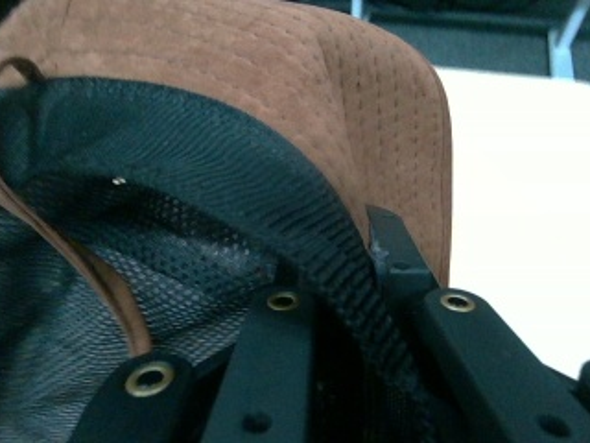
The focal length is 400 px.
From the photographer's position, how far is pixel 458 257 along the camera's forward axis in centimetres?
25.4

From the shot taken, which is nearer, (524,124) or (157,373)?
(157,373)

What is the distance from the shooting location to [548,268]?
244 mm

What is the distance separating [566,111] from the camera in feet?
1.088

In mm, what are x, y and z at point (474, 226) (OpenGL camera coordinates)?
(122, -3, -268)

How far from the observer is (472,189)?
28.7 cm

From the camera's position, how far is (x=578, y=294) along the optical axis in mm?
232

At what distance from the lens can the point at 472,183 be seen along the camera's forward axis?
0.291 m

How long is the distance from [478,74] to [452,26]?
1.413 m

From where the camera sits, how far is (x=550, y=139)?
0.313 metres

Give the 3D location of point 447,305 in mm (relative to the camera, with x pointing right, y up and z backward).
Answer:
(27, -15, -70)

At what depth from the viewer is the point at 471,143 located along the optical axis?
31.7 centimetres

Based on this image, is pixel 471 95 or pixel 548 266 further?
pixel 471 95

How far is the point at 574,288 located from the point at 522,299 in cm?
3.3

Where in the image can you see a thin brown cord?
[48,229]

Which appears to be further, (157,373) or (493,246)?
(493,246)

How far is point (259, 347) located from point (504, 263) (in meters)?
0.233

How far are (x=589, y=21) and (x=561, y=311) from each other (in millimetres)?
1801
